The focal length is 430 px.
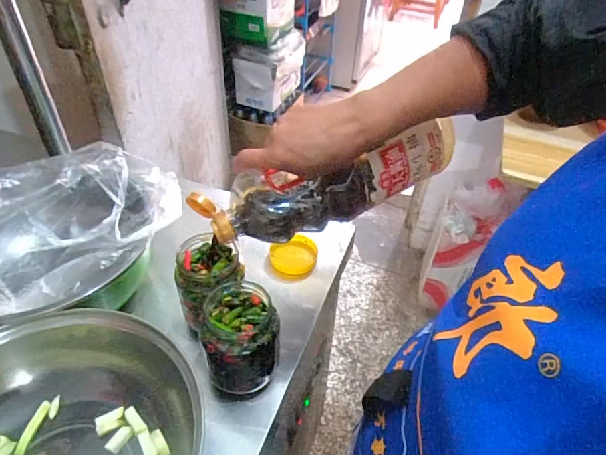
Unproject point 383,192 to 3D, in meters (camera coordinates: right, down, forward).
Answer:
(0.091, -0.039, 0.476)

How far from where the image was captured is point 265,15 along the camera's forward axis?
68.26 inches

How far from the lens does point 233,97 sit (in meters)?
1.914

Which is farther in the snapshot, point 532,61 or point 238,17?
point 238,17

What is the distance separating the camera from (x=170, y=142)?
3.867 feet

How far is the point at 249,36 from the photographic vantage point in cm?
175.4

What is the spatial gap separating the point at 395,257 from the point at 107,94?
1.315 meters

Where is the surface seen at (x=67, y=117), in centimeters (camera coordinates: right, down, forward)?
(-44.9, -21.1, 85.4)

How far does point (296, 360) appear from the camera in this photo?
0.519 metres

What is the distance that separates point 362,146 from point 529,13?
178mm

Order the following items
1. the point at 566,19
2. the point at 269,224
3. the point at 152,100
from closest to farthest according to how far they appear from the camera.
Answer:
the point at 566,19 → the point at 269,224 → the point at 152,100

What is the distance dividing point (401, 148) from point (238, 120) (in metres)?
1.631

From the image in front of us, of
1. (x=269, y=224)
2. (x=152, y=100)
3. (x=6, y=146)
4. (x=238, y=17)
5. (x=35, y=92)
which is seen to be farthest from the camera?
(x=238, y=17)

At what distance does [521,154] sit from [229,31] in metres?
1.216

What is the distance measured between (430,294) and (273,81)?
1.131 metres

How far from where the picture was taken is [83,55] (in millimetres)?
784

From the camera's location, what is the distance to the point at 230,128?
200.1 cm

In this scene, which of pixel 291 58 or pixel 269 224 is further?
pixel 291 58

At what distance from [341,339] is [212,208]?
3.675ft

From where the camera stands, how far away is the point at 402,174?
474 millimetres

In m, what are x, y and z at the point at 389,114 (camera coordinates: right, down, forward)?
(0.081, -0.106, 0.400)

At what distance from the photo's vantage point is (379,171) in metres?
0.457

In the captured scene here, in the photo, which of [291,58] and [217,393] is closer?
[217,393]
